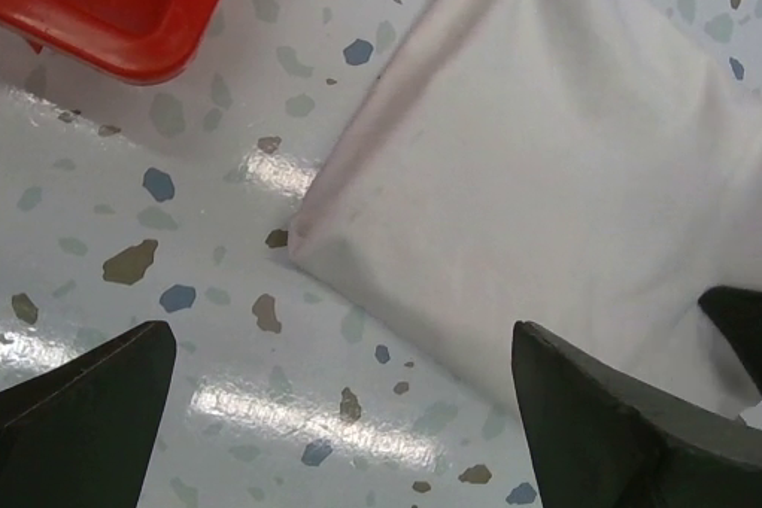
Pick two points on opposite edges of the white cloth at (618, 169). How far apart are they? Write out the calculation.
Real span: about 22.0 cm
Edge pixels: (465, 377), (704, 54)
Apparent span = sqrt((704 - 465)^2 + (377 - 54)^2) = 402 px
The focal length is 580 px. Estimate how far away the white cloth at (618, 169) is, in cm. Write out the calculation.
Depth = focal length * real span / apparent span = 580 * 22.0 / 402 = 31.7 cm
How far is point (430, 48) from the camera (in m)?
0.285
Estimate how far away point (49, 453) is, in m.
0.090
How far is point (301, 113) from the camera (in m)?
0.277
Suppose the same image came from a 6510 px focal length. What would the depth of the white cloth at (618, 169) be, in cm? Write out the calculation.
Depth = focal length * real span / apparent span = 6510 * 22.0 / 402 = 356.3 cm
